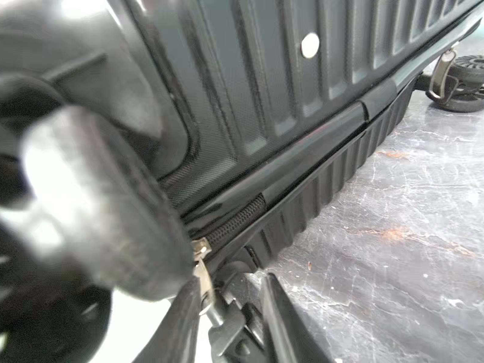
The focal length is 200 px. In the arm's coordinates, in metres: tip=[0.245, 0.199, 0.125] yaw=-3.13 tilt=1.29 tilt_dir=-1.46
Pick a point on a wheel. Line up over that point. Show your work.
Wheel: at (472, 102)
Spot straight below the gripper: (276, 343)
Gap right in the image: about 0.268 m
Gap up in the image: about 0.199 m
Image right, in the arm's axes = (cos(yaw), sin(yaw)) = (cos(-3.13), sin(-3.13)) = (-1.000, -0.012)
Image up, in the arm's axes = (-sin(yaw), cos(yaw)) = (0.012, -1.000)
Move = gap right * image right + gap up * image up = 0.268 * (-1.000, -0.012) + 0.199 * (0.012, -1.000) = (-0.266, -0.202) m
New position = tip + move = (0.245, 0.199) + (-0.266, -0.202) = (-0.021, -0.003) m
Length of the move = sqrt((-0.266)^2 + (-0.202)^2) = 0.334 m
Lined up to begin with (within 0.02 m)? 0.334 >= 0.02, so no
